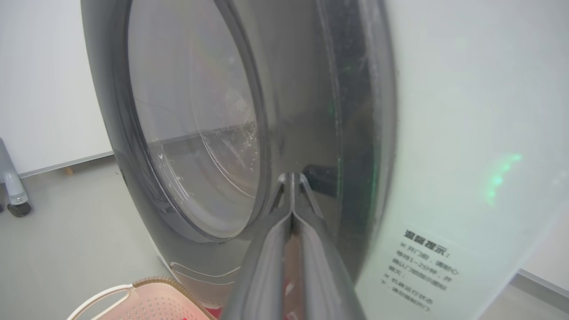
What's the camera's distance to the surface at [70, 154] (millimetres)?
around 816 mm
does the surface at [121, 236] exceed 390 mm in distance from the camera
yes
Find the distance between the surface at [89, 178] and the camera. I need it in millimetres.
around 944 mm
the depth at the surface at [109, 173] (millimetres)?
around 1002 mm
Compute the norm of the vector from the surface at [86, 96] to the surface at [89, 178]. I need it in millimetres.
around 360 mm
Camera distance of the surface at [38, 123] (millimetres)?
around 725 mm
